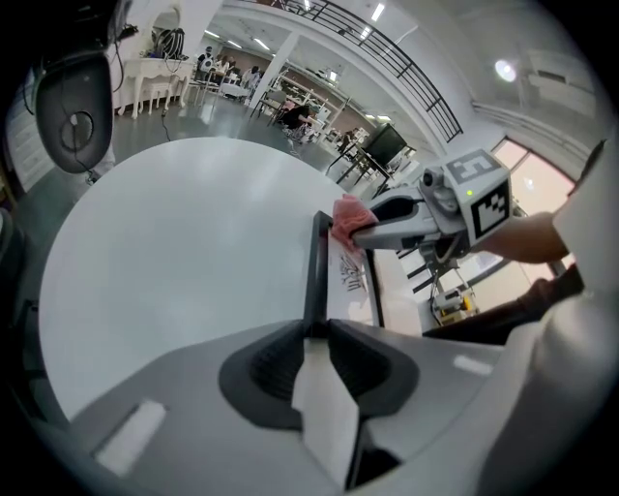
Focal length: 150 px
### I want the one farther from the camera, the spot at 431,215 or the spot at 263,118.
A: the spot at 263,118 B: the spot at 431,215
A

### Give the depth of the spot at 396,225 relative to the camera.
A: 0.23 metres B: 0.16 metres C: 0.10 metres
B

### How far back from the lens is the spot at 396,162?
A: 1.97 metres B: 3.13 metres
A

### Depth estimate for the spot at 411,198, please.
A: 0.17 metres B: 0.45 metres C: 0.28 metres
A

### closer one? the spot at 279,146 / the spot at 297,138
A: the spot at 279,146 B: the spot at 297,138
A

